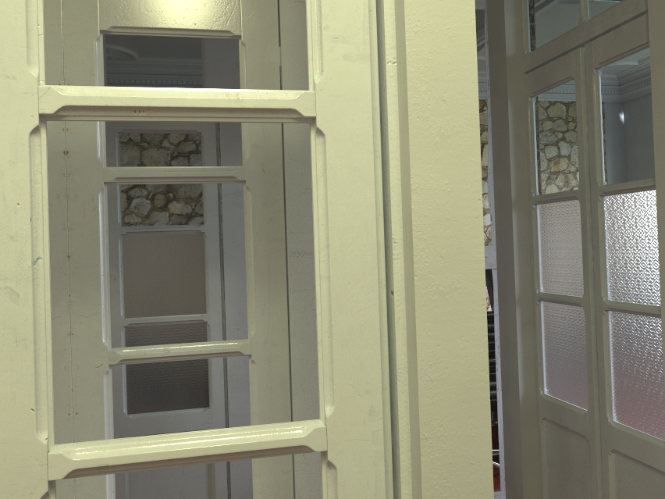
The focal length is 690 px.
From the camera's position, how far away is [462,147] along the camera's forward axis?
0.91 m

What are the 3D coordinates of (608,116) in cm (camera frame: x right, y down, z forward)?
(102, -49, 253)

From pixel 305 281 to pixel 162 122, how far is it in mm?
1703

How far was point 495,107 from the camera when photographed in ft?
10.6

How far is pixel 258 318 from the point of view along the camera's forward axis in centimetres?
175

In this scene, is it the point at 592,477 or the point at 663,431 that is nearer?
the point at 663,431

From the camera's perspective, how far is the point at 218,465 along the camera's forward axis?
10.6ft

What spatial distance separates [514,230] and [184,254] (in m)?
1.51

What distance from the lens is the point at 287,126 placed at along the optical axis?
68.9 inches

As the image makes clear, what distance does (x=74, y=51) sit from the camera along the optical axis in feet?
5.42

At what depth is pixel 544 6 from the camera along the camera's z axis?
2.93m

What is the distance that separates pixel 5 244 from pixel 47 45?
99cm

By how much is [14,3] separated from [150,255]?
240 centimetres

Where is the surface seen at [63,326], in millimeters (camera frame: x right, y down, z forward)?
(-631, 181, 1647)

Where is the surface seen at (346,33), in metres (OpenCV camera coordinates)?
(0.02, -0.29, 0.91)

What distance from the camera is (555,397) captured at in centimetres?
298

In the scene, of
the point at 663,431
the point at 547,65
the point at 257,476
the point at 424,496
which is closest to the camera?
the point at 424,496

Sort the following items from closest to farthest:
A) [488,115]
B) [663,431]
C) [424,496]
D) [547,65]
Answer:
1. [424,496]
2. [663,431]
3. [547,65]
4. [488,115]

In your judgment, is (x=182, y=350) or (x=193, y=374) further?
(x=193, y=374)

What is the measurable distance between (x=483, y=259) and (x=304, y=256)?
89cm

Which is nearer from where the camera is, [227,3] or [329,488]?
[329,488]

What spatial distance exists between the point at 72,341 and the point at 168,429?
164 centimetres

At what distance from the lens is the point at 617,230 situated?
250cm
